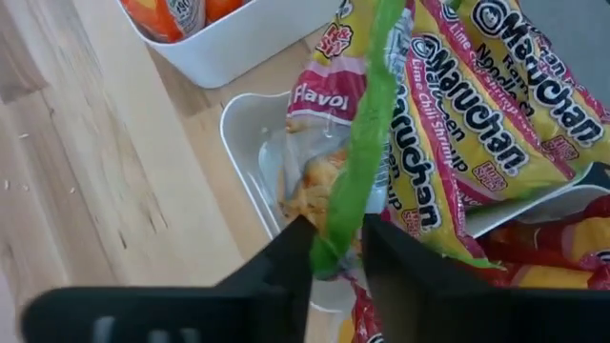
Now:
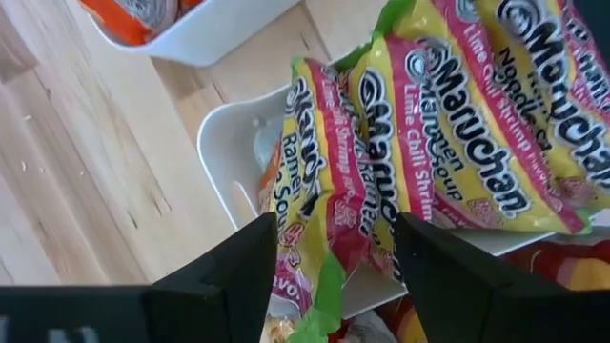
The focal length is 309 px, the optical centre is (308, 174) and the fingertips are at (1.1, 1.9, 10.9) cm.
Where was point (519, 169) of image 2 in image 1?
[513, 128]
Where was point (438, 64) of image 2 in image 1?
[433, 53]
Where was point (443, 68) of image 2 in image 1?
[437, 56]
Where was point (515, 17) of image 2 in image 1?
[487, 14]
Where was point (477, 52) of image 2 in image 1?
[462, 42]
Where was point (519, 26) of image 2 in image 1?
[492, 19]
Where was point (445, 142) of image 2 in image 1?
[447, 115]
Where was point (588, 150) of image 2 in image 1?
[563, 107]
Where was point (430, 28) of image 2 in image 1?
[423, 27]
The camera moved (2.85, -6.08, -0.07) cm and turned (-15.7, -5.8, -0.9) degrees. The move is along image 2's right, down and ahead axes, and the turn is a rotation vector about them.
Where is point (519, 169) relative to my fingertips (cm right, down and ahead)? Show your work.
Same point in image 1: (513, 128)
Lens distortion: small
Without the rotation = (513, 128) rotated by (15.7, 5.8, 0.9) degrees = (584, 31)
Disparity in y = 31 - 169 = -138 px
Pixels from centre = 31 - 174 = -143 px
Depth = (focal length · move down - pixels from centre · move ahead) / disparity = (309 · (-6.08) - (-143) · (-0.07)) / (-138) = (-1878.72 - 10.01) / (-138) = -1888.73 / (-138) = 13.7 cm
Right of the camera = (x - centre x) · depth / focal length = (519 - 308) · 13.7 / 309 = 9.4 cm
Down from the camera = (y - centre y) · depth / focal length = (169 - 174) · 13.7 / 309 = -0.2 cm
From the fingertips = (right, down, depth) - fingertips = (9.4, -0.2, 13.7) - (1.1, 1.9, 10.9) = (8.3, -2.1, 2.8) cm
Between the fingers? no
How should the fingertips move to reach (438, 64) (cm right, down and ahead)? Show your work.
Same point in image 1: (433, 53)
Lens distortion: small
Without the rotation = (433, 53) rotated by (15.7, 5.8, 0.9) degrees = (500, -67)
Disparity in y = -67 - 64 = -131 px
Pixels from centre = -67 - 174 = -241 px
Depth = (focal length · move down - pixels from centre · move ahead) / disparity = (309 · (-6.08) - (-241) · (-0.07)) / (-131) = (-1878.72 - 16.87) / (-131) = -1895.59 / (-131) = 14.5 cm
Right of the camera = (x - centre x) · depth / focal length = (438 - 308) · 14.5 / 309 = 6.1 cm
Down from the camera = (y - centre y) · depth / focal length = (64 - 174) · 14.5 / 309 = -5.2 cm
From the fingertips = (right, down, depth) - fingertips = (6.1, -5.2, 14.5) - (1.1, 1.9, 10.9) = (5.0, -7.1, 3.6) cm
Between the fingers? no
